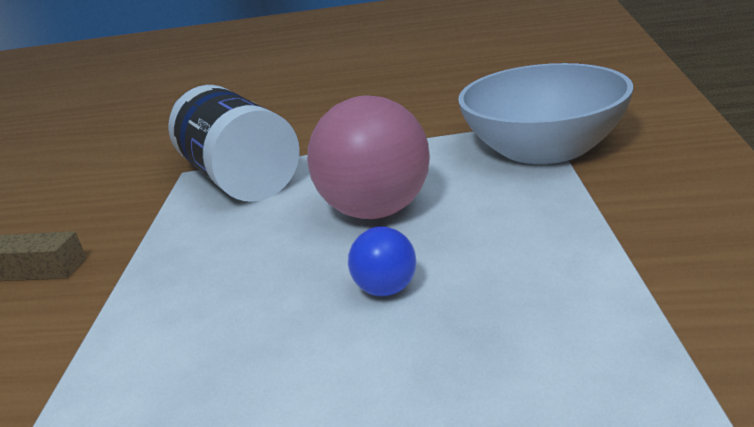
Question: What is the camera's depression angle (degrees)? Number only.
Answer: 28

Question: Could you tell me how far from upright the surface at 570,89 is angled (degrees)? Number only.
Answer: 29

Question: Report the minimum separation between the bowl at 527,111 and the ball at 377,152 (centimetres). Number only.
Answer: 3.8

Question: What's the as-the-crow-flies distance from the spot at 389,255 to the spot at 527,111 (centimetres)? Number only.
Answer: 20.8

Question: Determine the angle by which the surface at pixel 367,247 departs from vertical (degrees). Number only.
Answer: 55

